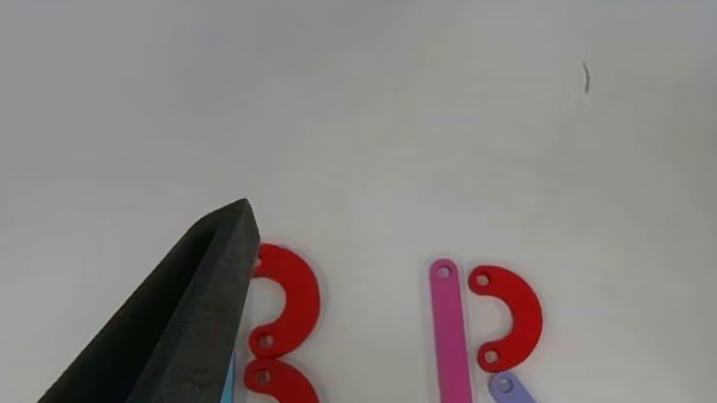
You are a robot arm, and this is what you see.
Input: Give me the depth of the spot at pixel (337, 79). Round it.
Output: 51 cm
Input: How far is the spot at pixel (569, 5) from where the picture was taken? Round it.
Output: 55 cm
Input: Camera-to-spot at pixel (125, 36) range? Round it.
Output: 53 cm
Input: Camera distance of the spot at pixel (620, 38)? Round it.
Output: 54 cm
